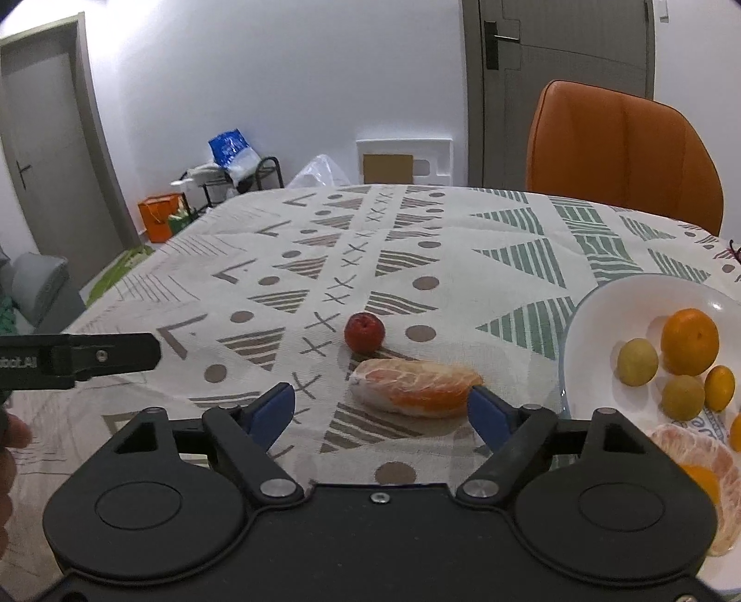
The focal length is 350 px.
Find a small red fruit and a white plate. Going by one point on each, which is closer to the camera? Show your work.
Small red fruit: pixel (364, 331), depth ≈ 19.7 cm
White plate: pixel (629, 308), depth ≈ 17.2 cm
Compare the depths: 17.2 < 19.7
Answer: white plate
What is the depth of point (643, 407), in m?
0.143
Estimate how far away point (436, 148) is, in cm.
145.4
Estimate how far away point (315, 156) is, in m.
1.648
